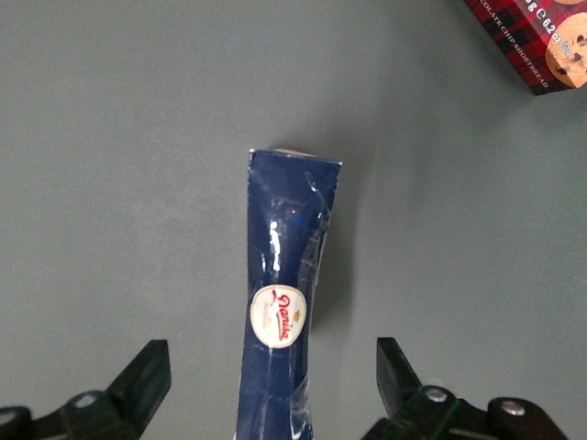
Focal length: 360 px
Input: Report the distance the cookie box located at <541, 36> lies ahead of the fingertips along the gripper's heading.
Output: 9.2 cm
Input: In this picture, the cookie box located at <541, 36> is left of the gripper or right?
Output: Right
